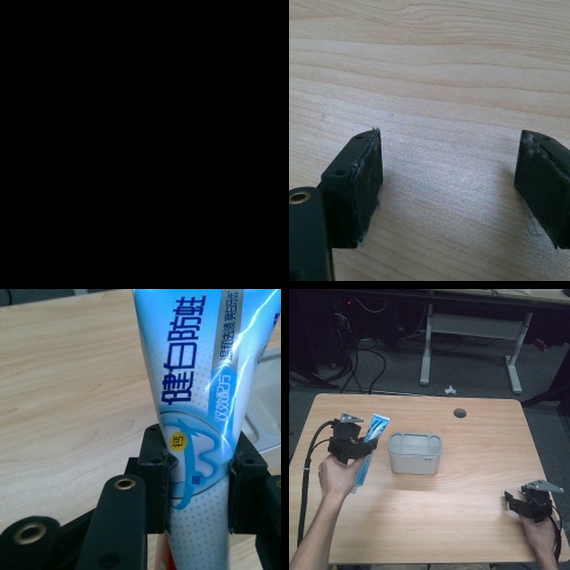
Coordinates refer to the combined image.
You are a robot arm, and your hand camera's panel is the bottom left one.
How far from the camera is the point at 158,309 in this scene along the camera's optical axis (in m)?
0.078

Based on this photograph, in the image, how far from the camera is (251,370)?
0.077 m

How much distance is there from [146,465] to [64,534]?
29 mm

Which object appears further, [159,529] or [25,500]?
[25,500]

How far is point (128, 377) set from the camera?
326 mm

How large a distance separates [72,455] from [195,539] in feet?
0.686

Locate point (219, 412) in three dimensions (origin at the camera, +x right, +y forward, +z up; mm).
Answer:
(25, 79, 5)

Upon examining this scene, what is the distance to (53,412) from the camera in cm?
29.7

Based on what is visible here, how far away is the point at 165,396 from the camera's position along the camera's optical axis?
0.266 ft

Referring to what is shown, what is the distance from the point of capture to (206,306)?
0.248 ft

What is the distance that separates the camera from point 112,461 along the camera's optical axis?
0.890 feet

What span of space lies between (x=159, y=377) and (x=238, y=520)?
0.053 m

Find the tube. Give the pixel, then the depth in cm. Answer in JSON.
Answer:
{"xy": [205, 394], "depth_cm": 7.8}

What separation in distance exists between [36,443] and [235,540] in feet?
0.737

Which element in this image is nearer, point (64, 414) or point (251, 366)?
point (251, 366)

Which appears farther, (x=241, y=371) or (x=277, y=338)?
(x=277, y=338)

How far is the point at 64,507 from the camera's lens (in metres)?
0.248

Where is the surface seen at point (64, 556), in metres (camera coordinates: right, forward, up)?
(-0.018, 0.064, -0.031)
